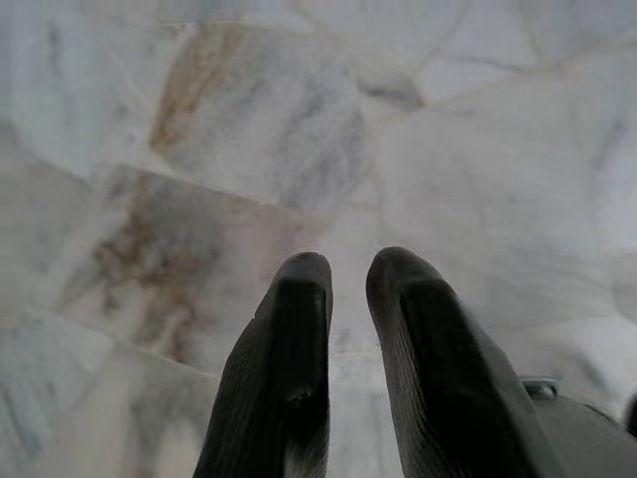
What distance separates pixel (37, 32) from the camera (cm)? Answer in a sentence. The distance from the camera to pixel (37, 32) is 88.6 cm.
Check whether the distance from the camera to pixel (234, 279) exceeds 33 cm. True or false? True
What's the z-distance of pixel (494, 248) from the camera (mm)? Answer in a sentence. Pixel (494, 248) has a depth from the camera of 656 mm.
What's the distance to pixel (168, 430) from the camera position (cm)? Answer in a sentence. Pixel (168, 430) sits 77.5 cm from the camera.
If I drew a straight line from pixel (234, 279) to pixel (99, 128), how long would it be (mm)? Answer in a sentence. The Euclidean distance from pixel (234, 279) to pixel (99, 128) measures 437 mm.
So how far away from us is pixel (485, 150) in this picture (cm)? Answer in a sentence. From the viewpoint of this photo, pixel (485, 150) is 67.3 cm away.
